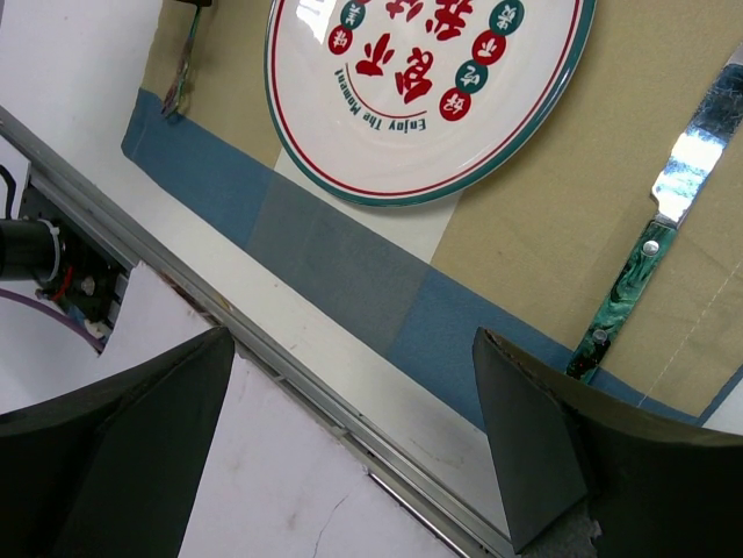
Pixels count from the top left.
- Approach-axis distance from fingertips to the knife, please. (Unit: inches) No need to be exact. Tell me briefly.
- Roughly 4 inches ahead of the tips.
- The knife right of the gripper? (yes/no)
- Yes
